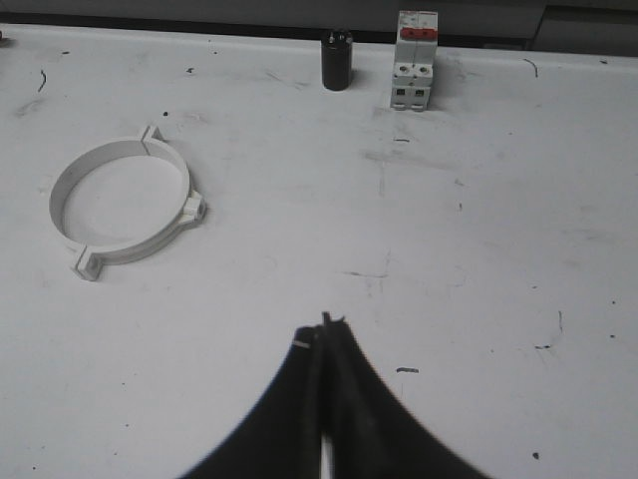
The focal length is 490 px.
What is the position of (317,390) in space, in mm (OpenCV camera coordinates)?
(0, 28, 85)

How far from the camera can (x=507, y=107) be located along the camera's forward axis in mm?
477

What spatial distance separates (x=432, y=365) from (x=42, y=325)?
0.955 ft

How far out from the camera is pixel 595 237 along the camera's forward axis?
39.8 centimetres

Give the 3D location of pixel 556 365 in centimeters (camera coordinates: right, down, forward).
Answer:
(16.7, 9.6, 34.4)

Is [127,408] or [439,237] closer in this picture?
[127,408]

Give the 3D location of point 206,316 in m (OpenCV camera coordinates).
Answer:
(-0.083, 0.068, 0.374)

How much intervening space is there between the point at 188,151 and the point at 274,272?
156 mm

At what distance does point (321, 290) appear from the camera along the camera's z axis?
1.252ft

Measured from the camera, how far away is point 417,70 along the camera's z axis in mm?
447

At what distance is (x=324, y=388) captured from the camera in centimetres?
8.7

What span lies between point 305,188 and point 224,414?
0.198 meters

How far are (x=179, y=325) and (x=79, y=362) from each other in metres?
0.074

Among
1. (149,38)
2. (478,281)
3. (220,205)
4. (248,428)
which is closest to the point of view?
(248,428)

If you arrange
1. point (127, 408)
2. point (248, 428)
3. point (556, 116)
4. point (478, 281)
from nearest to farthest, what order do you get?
1. point (248, 428)
2. point (127, 408)
3. point (478, 281)
4. point (556, 116)

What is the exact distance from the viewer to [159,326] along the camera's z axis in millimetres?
371

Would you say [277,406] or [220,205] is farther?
[220,205]

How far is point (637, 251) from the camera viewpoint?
0.389 m

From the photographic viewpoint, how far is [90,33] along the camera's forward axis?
0.561 meters

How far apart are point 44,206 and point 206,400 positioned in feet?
0.703

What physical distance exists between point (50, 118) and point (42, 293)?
19.8 centimetres

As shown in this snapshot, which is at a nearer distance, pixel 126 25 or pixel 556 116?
pixel 556 116

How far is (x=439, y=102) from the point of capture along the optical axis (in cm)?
48.4
